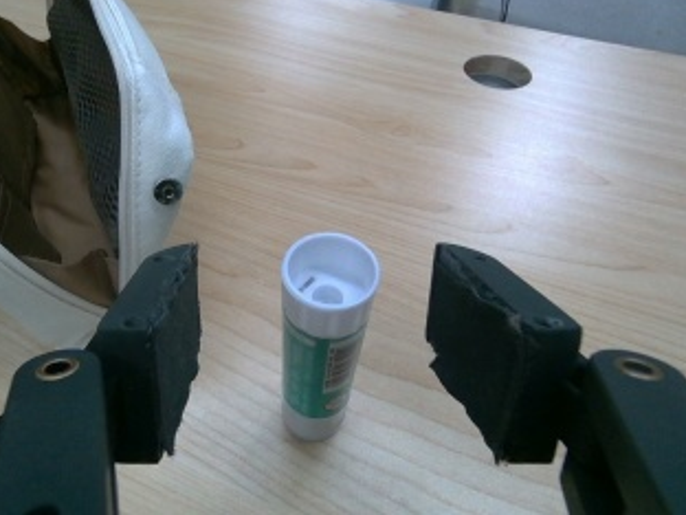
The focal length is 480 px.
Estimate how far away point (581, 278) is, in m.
0.236
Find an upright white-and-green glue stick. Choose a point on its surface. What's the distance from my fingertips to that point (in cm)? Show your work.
Where the fingertips would meet: pixel (313, 278), depth ≈ 11.2 cm
Upright white-and-green glue stick: pixel (326, 340), depth ≈ 12.7 cm
Forward = object depth − fingertip depth = 12.7 − 11.2 = 1.5 cm
Right of the fingertips ≈ 0.5 cm
Down from the fingertips ≈ 1.7 cm
Total distance = √(forward² + right² + down²) = √(1.5² + 0.5² + 1.7²) = 2.3 cm
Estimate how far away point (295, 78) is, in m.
0.358
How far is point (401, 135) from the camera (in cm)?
31.2
